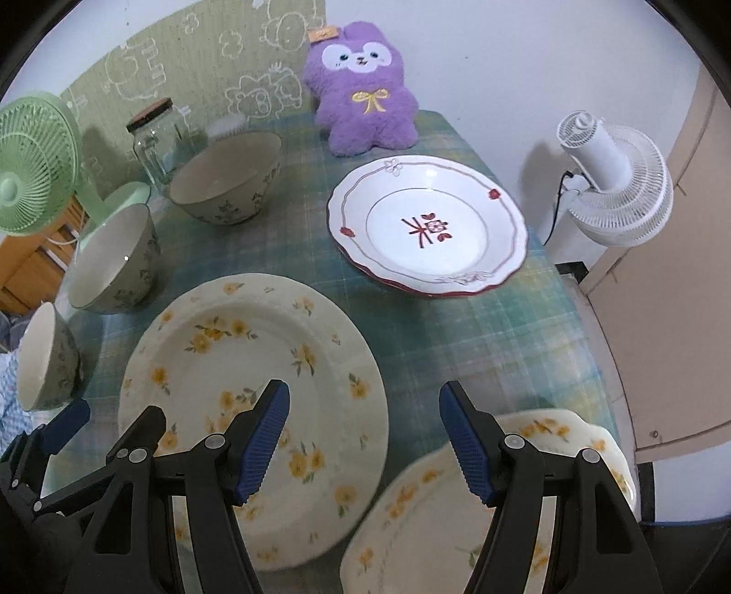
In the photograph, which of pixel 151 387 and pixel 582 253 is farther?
pixel 582 253

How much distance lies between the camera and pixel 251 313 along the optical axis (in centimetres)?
19.1

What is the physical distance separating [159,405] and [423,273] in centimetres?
23.5

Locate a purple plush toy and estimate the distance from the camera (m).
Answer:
[360,92], 0.260 m

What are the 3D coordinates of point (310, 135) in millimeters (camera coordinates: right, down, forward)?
(-79, -266, 355)

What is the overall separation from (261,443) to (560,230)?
3.507 ft

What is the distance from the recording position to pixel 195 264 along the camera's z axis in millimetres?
251

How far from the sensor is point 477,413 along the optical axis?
87 mm

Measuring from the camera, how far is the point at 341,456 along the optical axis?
0.139m

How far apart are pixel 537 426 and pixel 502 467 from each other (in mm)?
104

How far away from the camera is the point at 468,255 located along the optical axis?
230 mm

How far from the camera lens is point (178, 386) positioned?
17.9cm

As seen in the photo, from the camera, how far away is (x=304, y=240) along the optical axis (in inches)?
9.98

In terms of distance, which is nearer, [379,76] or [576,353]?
[576,353]

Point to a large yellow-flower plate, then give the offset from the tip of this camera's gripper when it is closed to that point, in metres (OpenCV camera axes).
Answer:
(255, 366), offset (-0.078, 0.001, 0.060)

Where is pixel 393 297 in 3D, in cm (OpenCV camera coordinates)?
(2.4, -1.2, 22.0)

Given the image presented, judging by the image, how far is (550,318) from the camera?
20.4 centimetres

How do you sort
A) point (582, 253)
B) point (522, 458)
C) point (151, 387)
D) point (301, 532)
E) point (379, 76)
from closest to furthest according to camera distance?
point (522, 458), point (301, 532), point (151, 387), point (379, 76), point (582, 253)

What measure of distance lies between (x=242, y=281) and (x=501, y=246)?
0.211 m

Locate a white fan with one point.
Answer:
[612, 183]
